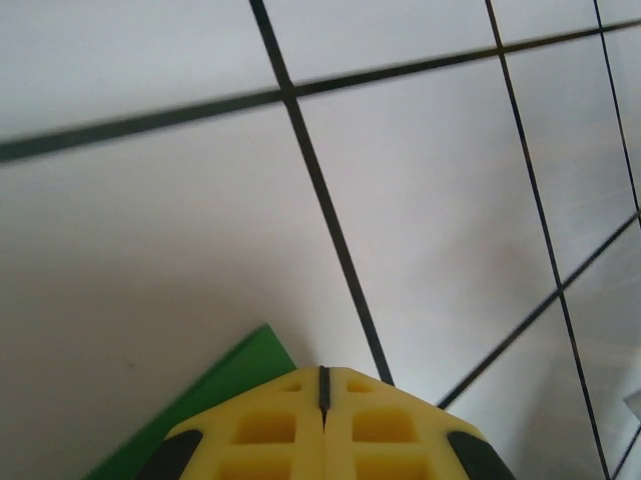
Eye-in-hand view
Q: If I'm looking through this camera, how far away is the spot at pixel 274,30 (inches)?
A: About 3.7 in.
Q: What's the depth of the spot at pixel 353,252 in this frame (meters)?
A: Roughly 0.105 m from the viewpoint.
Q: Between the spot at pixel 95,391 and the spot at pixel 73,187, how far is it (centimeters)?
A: About 3.7 cm.
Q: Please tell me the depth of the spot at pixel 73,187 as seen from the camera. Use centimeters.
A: I'd say 7.0 cm.
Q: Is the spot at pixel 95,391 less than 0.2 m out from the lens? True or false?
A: true
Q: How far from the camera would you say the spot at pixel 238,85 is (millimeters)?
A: Roughly 89 mm.
